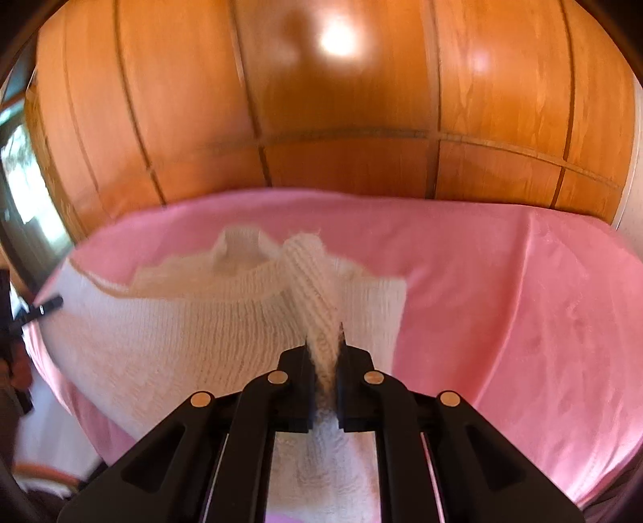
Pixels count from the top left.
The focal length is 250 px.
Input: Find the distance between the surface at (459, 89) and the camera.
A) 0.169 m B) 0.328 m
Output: B)
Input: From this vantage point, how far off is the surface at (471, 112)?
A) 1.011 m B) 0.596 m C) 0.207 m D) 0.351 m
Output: D)
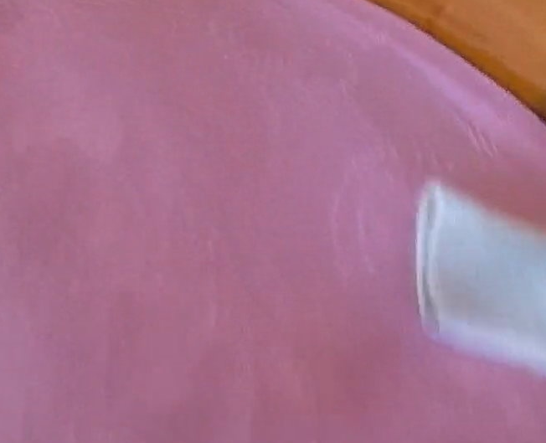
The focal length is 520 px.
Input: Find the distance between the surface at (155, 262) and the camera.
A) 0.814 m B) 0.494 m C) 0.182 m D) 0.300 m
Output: C)
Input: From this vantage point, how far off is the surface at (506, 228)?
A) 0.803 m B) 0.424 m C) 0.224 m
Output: C)
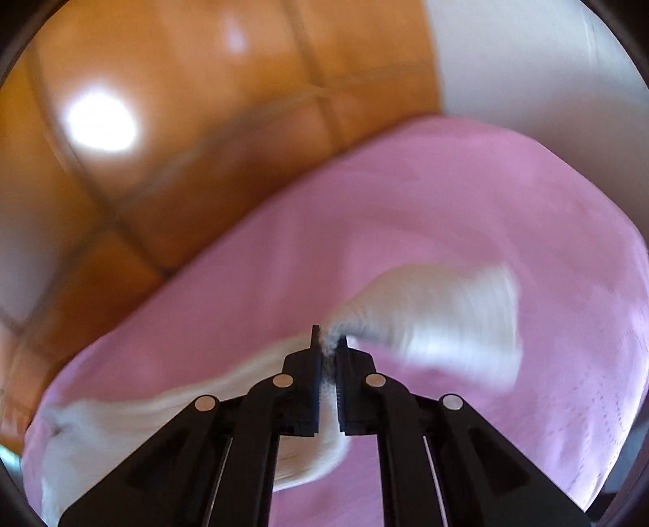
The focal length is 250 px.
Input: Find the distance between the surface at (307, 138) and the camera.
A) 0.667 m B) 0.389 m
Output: B)
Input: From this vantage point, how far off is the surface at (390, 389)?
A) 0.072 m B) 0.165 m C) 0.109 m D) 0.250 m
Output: A)
